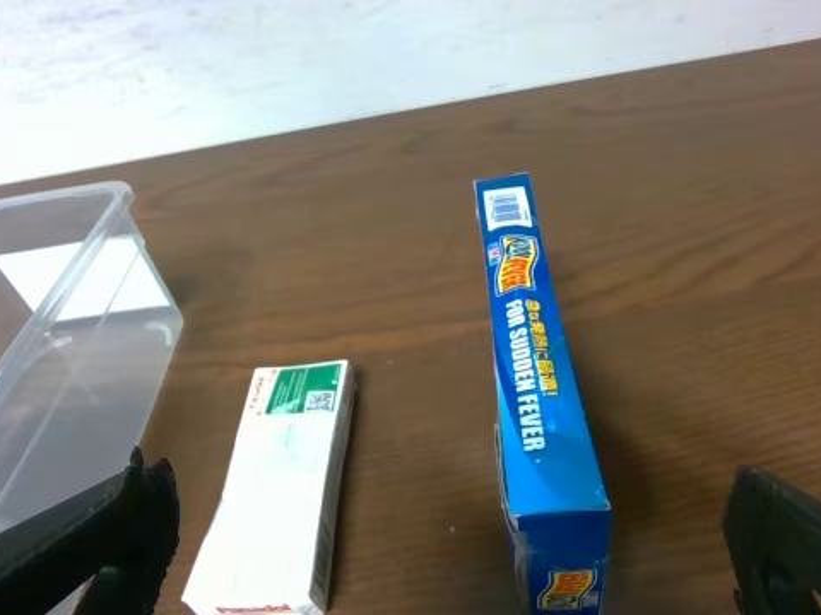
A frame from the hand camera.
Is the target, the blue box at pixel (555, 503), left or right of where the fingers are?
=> Right
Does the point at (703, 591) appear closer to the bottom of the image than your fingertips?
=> Yes
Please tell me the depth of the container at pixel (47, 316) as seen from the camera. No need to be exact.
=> 24cm
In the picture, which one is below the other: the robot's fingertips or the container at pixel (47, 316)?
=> The robot's fingertips
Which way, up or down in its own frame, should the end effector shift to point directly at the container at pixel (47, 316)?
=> Down
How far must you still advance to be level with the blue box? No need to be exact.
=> 4cm
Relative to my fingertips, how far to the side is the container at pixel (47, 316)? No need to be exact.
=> Left: 18cm
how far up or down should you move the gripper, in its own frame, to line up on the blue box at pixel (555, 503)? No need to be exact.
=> Down: 3cm
